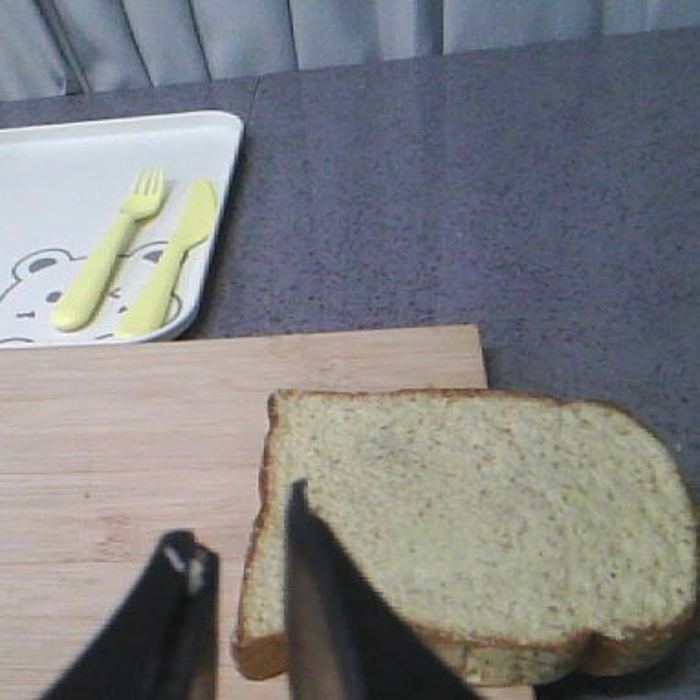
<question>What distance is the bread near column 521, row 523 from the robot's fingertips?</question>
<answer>Around 20.5 centimetres</answer>
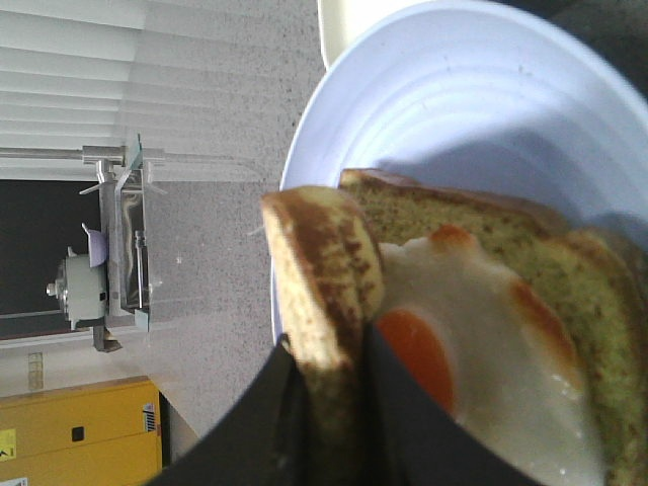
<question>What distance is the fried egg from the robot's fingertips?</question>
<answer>Around 4.4 centimetres</answer>
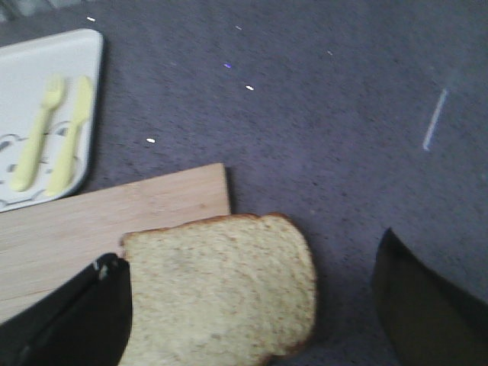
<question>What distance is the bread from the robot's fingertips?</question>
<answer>Around 16.7 centimetres</answer>
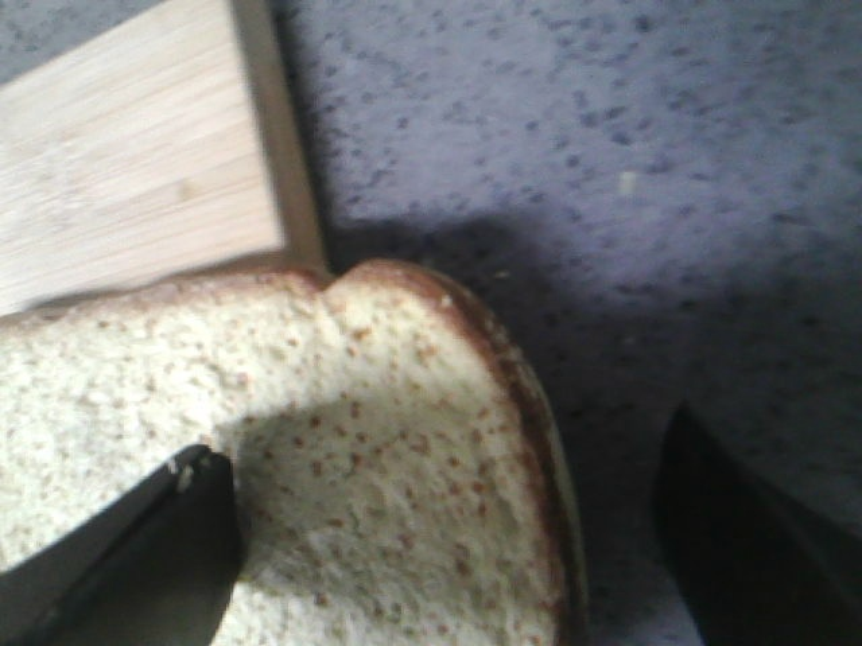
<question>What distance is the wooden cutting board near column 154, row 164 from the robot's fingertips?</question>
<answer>Around 10.4 centimetres</answer>
